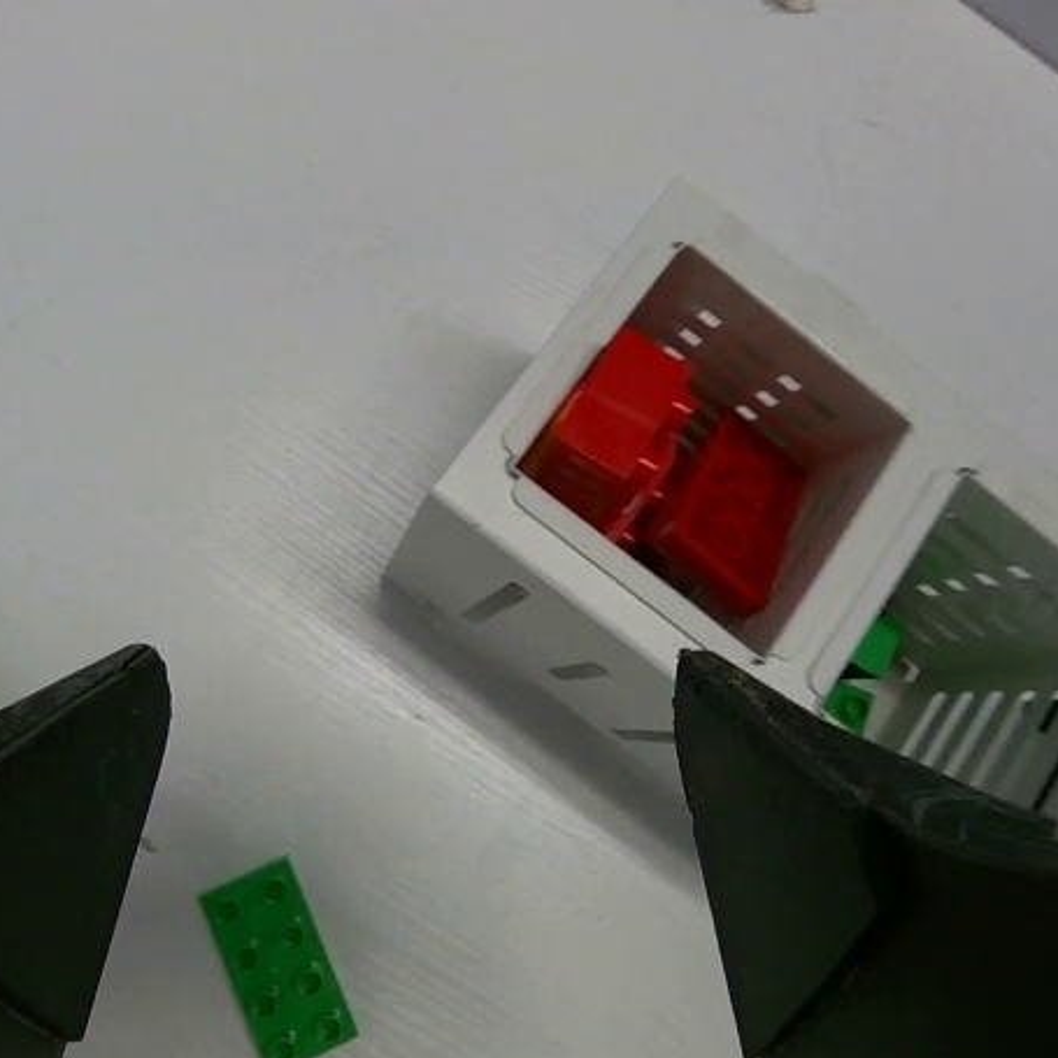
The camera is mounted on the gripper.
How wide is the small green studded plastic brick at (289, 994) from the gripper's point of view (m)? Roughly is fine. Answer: roughly 0.03 meters
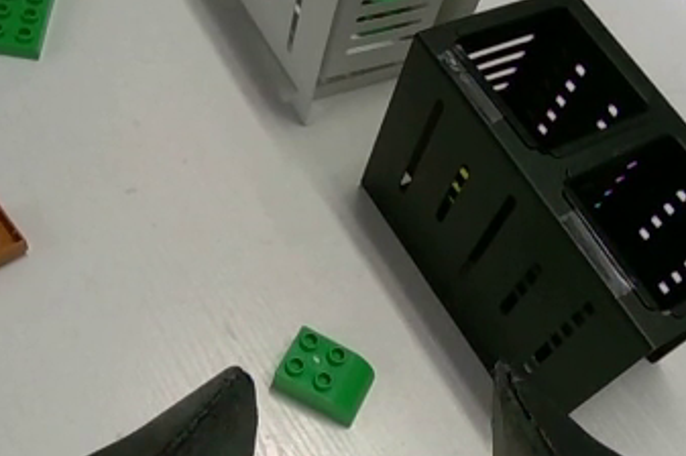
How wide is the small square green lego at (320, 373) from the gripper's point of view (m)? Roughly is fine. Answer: roughly 0.05 meters
